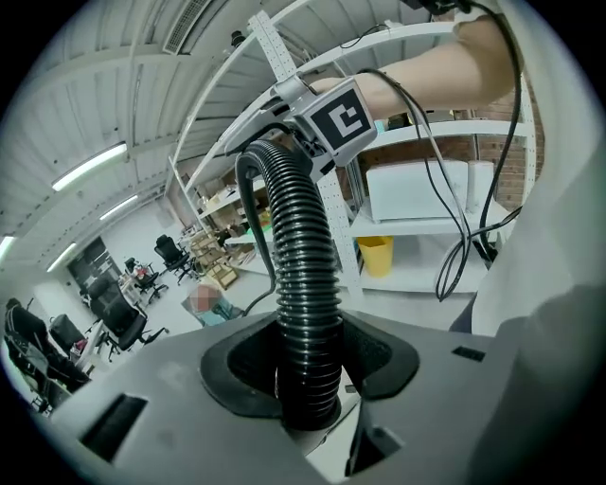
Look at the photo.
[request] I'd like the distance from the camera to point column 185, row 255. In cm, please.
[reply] About 273.4 centimetres.
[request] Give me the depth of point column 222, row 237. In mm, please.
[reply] About 1774 millimetres.
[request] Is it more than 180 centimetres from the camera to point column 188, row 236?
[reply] Yes.
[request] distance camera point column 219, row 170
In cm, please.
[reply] About 156.5 centimetres.
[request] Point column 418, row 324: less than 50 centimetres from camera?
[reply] No.
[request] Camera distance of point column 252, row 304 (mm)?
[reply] About 1350 millimetres.
